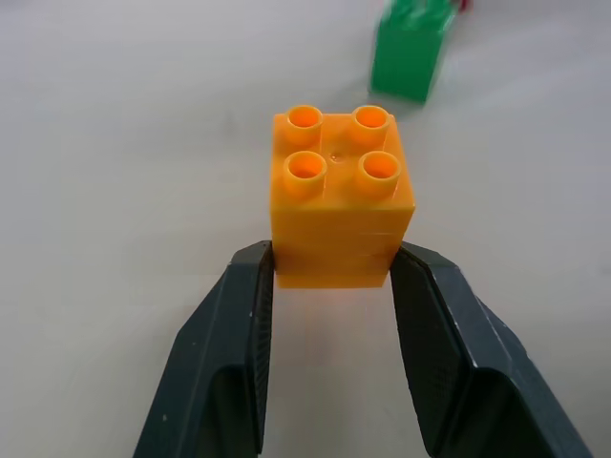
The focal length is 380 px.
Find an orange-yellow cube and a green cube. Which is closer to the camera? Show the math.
Orange-yellow cube: pixel (342, 196), depth ≈ 8.6 cm
Green cube: pixel (410, 52), depth ≈ 18.2 cm
Compare the depths: 8.6 < 18.2
Answer: orange-yellow cube
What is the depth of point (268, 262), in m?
0.094
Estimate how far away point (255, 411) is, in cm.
6.5
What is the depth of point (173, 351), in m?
0.063
